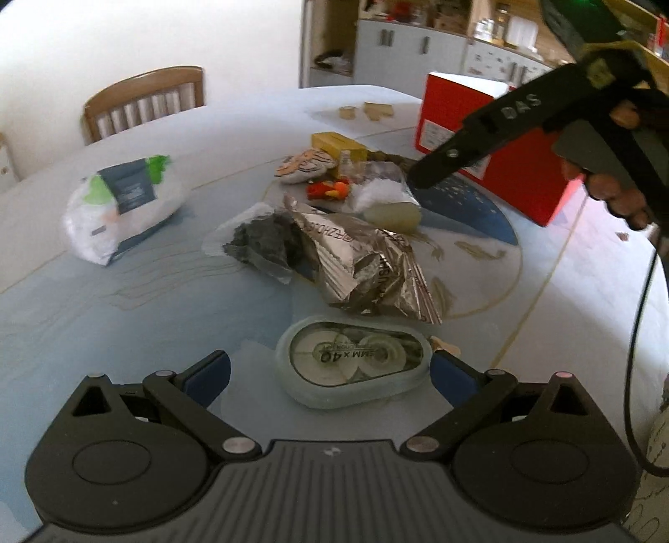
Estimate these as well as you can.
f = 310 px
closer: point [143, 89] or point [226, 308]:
point [226, 308]
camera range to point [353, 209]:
263 millimeters
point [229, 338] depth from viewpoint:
175 millimeters
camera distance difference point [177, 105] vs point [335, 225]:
746 millimeters
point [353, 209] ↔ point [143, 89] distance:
1028 millimeters
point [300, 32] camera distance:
1090 millimeters
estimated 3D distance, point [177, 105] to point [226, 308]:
1115 millimeters
